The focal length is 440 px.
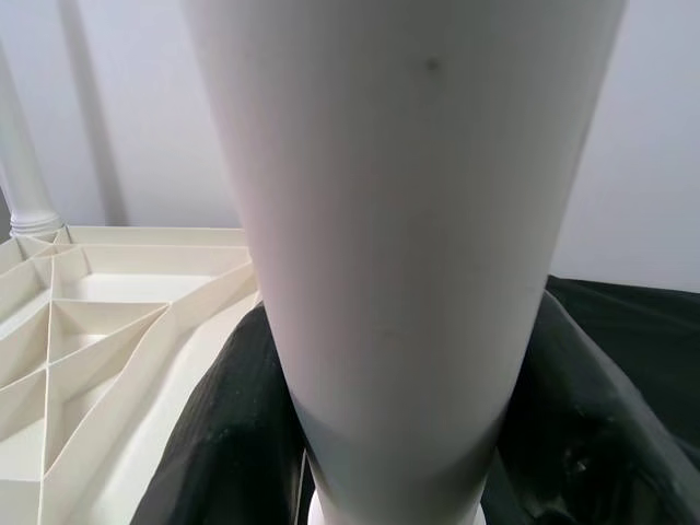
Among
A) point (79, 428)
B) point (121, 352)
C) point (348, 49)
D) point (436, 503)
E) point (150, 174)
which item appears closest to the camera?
point (348, 49)

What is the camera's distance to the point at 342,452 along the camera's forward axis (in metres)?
0.061

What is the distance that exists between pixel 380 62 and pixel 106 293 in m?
0.456

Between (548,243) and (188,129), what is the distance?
0.545m

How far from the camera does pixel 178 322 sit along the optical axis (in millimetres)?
357

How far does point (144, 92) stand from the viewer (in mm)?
520

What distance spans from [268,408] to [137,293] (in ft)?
1.392

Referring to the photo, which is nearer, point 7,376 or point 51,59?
point 7,376

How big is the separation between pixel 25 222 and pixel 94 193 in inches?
4.40

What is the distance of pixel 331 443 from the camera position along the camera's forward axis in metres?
0.061

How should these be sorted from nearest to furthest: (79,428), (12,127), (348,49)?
(348,49) → (79,428) → (12,127)

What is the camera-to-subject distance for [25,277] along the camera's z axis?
43.5 cm

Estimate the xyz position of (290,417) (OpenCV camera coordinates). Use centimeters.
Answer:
(-0.8, 2.2, 6.2)

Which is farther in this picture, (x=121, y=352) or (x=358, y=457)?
(x=121, y=352)

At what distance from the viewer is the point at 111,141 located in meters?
0.560

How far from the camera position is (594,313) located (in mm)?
437

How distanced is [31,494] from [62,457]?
2.4cm

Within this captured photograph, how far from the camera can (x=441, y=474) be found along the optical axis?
61mm

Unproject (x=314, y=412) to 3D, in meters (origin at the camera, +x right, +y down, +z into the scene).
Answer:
(-0.005, 0.021, 0.060)

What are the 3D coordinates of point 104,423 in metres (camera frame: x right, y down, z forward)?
(-0.150, 0.101, 0.267)

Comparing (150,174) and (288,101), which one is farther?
(150,174)

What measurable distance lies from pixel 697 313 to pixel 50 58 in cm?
75.3

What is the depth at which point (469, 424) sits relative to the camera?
0.190ft
